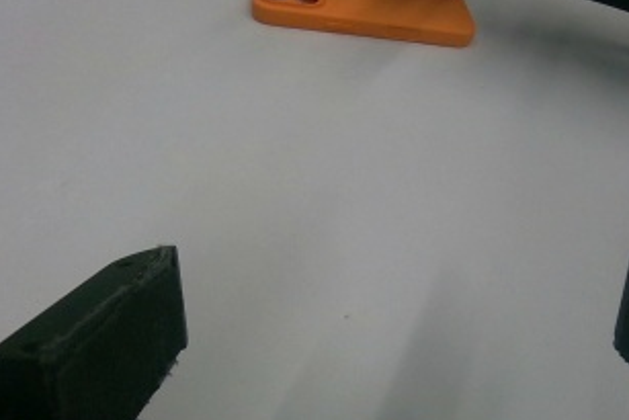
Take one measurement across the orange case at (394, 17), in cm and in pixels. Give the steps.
Actual span ≈ 15.3 cm
Edges: (253, 17), (472, 17)
Span in pixels = 472 - 253 = 219 px
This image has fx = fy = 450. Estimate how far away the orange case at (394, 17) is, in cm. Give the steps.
Depth = focal length · actual span / span in pixels = 450 · 15.3 / 219 = 31.4 cm
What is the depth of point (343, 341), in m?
0.156
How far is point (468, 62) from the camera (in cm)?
29.8
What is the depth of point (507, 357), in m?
0.162
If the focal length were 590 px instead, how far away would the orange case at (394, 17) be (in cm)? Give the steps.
Depth = focal length · actual span / span in pixels = 590 · 15.3 / 219 = 41.2 cm
